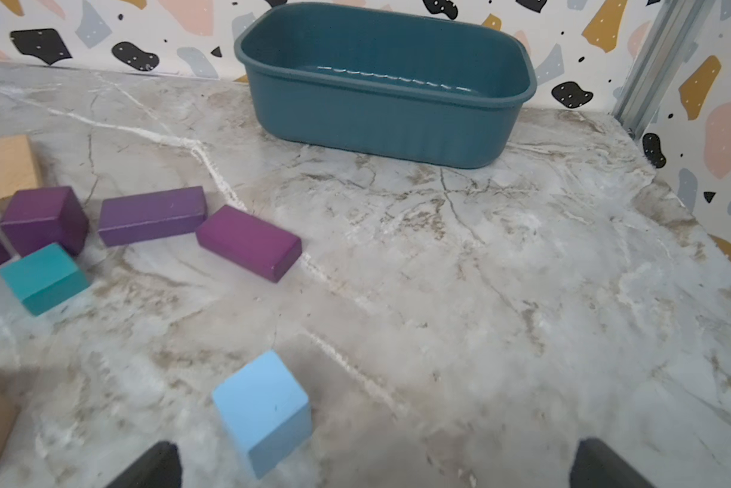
Which side border of the image, left or right, has less space between it and the magenta-toned purple brick at (237, 235)? Left.
Suppose a robot labels objects in order along a horizontal pass, and the magenta-toned purple brick at (237, 235) gets a later label than the teal cube at (46, 277). Did it start at the right or left? Left.
